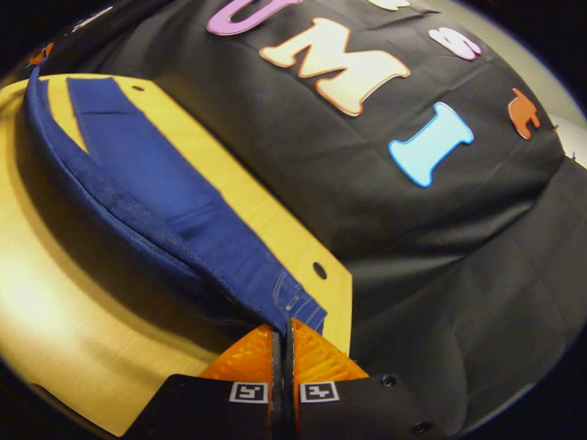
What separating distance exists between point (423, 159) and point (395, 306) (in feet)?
1.837

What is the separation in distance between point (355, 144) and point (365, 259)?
0.397m

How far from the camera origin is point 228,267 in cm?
31.5

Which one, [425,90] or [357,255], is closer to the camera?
[425,90]

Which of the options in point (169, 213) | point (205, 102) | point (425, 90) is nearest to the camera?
point (169, 213)

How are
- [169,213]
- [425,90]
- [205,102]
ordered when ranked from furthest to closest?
[205,102], [425,90], [169,213]

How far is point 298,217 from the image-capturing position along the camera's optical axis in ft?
2.063

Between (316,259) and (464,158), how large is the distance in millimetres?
542

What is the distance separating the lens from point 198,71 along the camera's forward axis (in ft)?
1.587

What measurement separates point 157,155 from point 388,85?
564mm

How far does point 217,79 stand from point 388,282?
891 mm

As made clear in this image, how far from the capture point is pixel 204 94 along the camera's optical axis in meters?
0.521

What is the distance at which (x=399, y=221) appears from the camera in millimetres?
575

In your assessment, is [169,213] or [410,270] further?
[410,270]

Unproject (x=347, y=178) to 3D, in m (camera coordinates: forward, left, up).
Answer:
(0.522, -0.132, 0.115)

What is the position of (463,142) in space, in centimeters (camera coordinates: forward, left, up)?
(44.8, -47.7, 24.9)

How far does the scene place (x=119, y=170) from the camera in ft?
0.805

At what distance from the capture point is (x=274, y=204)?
588 mm

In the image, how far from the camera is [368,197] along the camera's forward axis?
1.780ft

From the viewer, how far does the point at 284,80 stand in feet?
1.463

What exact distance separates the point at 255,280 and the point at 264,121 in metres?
0.417

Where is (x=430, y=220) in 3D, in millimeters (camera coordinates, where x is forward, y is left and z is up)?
(564, -402, 1)

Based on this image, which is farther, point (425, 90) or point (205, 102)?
point (205, 102)
